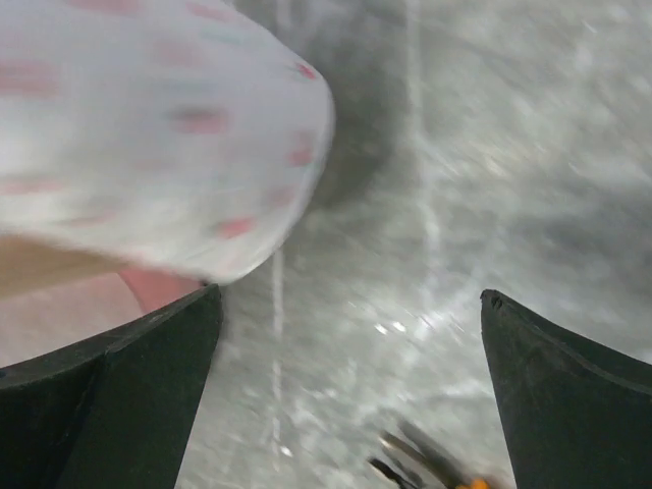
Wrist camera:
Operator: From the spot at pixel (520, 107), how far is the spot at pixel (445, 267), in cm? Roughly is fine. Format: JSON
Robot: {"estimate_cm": 7}
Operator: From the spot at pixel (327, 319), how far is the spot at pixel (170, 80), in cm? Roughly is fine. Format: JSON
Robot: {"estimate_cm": 15}
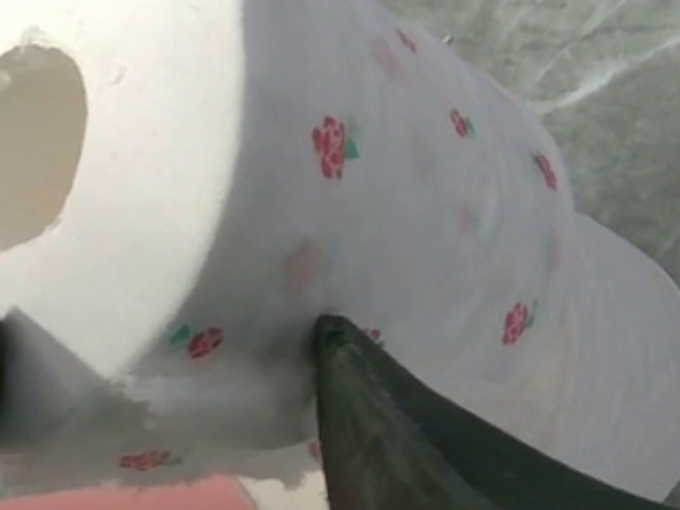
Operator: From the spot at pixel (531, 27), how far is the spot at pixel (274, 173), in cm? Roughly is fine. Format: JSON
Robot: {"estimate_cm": 24}
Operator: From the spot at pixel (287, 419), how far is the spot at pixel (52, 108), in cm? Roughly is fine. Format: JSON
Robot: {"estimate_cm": 7}
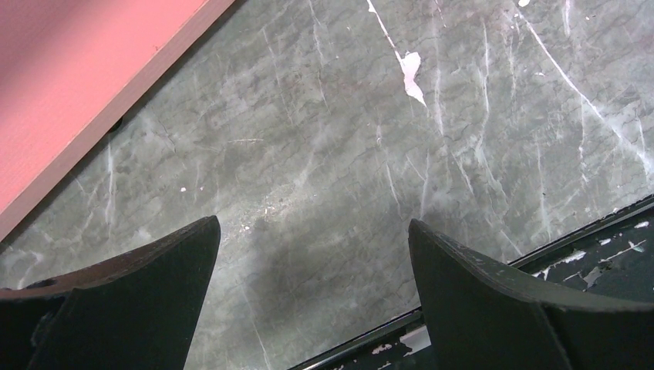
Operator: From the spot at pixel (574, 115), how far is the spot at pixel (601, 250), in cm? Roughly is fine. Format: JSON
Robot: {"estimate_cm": 8}
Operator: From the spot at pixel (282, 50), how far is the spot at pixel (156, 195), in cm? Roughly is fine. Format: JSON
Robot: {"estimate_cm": 11}
